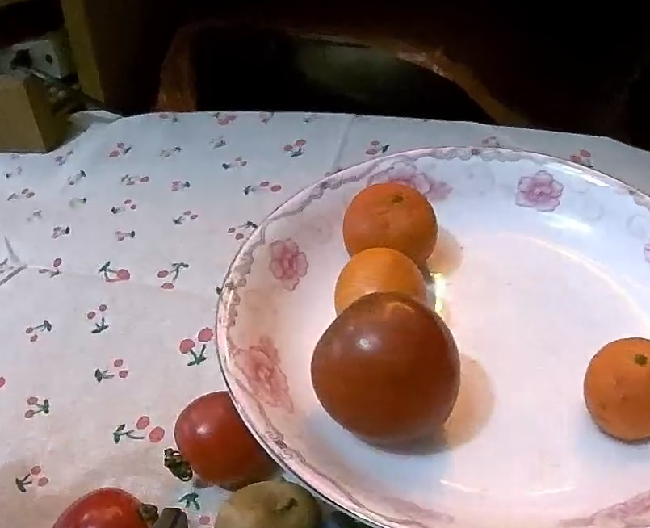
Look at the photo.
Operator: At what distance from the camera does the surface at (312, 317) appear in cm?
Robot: 21.4
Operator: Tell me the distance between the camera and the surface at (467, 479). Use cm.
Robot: 16.4
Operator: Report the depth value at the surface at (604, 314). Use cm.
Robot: 20.8
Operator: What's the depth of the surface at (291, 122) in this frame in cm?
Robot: 36.2
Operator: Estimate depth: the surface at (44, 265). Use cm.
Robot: 27.6
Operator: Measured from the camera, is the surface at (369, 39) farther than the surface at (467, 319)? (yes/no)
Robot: Yes
